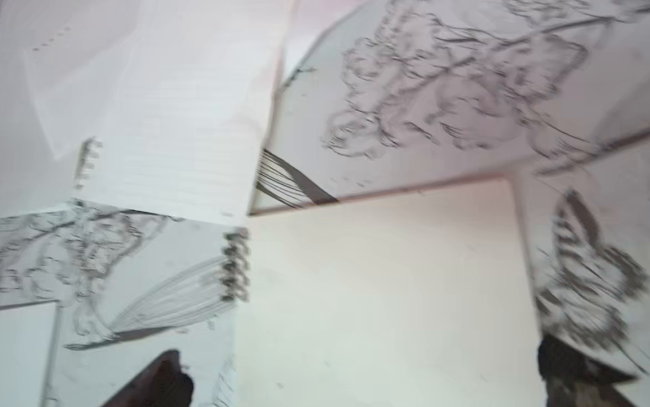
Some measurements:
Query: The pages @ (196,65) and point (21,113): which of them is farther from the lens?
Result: Point (21,113)
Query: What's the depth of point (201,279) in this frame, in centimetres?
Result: Approximately 29 centimetres
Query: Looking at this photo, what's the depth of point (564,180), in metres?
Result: Approximately 0.21 metres
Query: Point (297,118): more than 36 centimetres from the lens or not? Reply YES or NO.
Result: NO
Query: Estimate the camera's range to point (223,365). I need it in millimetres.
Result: Approximately 268 millimetres
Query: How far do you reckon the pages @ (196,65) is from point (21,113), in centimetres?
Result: Approximately 20 centimetres
